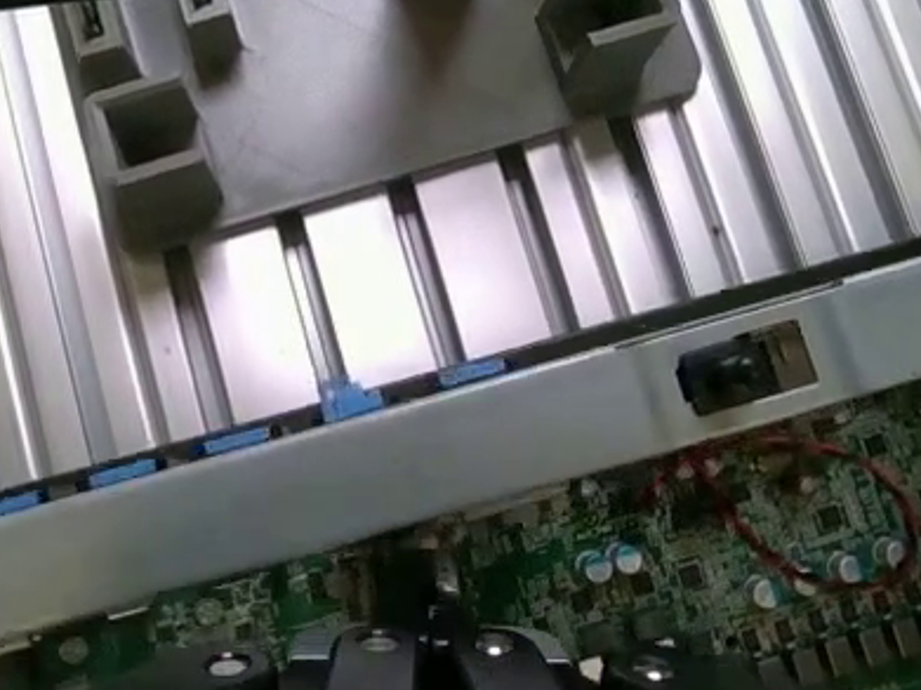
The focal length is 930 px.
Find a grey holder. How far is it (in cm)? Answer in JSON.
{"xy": [147, 151], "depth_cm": 29.6}
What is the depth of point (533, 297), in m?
0.309
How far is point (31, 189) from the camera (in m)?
0.316
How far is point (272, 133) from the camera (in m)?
0.312
